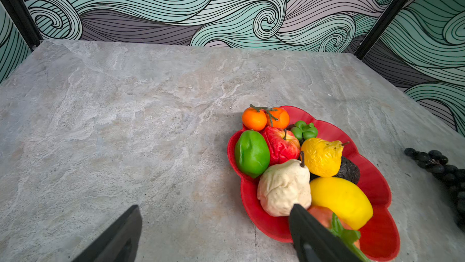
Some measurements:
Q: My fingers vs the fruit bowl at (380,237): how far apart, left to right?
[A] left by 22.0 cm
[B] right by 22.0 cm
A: B
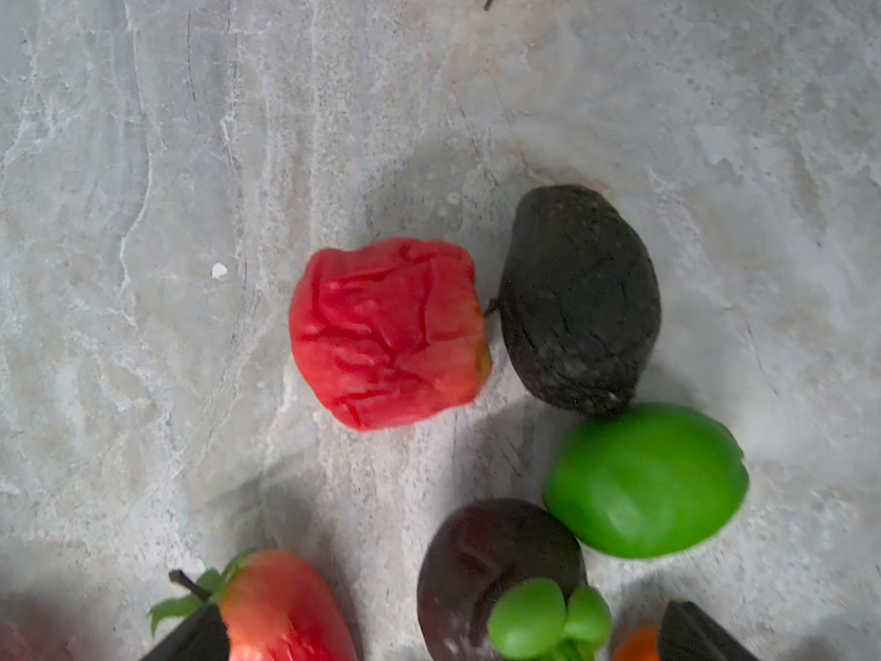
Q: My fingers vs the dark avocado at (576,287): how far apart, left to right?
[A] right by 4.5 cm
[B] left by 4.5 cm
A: A
